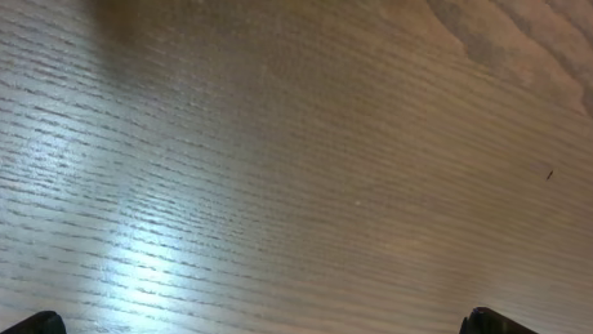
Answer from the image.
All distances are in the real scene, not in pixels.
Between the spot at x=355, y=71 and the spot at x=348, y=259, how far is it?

10.2cm

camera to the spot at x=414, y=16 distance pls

18.2cm

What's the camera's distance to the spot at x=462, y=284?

26.6cm

